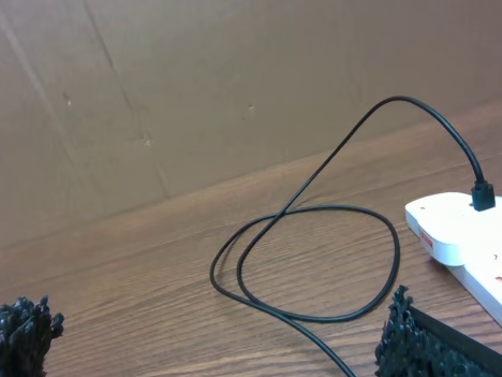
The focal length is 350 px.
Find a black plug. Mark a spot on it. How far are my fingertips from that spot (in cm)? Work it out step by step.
Where the fingertips would meet: at (218, 319), depth ≈ 9.5 cm
Black plug: at (483, 191), depth ≈ 26.8 cm
Ahead = object depth − fingertip depth = 26.8 − 9.5 = 17.3 cm
Right of the fingertips ≈ 20.6 cm
Down from the fingertips ≈ -3.5 cm
Distance = √(ahead² + right² + down²) = √(17.3² + 20.6² + (-3.5)²) = 27.1 cm
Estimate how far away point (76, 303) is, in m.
0.460
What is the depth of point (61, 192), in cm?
67.3
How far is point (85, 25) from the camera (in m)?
0.544
